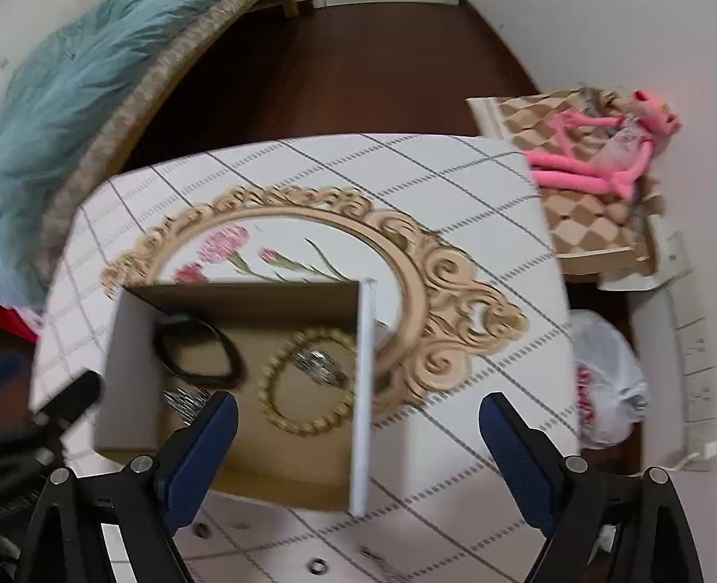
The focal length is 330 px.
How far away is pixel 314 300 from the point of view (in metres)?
0.20

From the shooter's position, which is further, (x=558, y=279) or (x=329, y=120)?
(x=329, y=120)

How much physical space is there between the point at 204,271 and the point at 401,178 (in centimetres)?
19.7

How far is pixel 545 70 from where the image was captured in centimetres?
80.5

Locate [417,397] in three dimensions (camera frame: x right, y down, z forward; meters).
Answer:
(0.040, 0.073, 0.214)

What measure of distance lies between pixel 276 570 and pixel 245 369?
0.523 feet

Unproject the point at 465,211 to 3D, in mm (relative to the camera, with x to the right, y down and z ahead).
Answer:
(93, -70, 269)

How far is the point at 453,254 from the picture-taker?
254mm

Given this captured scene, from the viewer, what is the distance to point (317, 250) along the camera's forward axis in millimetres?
267

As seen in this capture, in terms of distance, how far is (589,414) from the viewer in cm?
41.8

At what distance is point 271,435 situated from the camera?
0.21 metres

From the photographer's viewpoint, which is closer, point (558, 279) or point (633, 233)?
point (558, 279)

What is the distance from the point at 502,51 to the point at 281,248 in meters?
1.55

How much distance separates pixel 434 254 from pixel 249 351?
0.530ft

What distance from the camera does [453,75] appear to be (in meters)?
1.07

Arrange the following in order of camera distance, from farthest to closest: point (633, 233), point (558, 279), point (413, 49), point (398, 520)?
point (413, 49)
point (633, 233)
point (558, 279)
point (398, 520)

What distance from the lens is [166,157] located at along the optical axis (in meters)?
1.02
